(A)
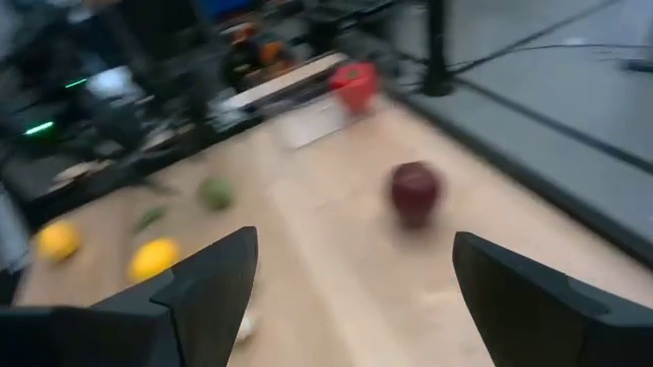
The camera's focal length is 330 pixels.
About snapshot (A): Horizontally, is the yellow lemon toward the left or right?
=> Left
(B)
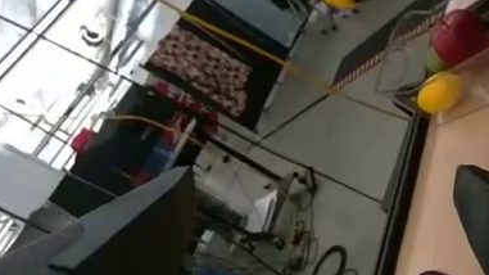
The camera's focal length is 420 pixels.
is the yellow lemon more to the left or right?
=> Right
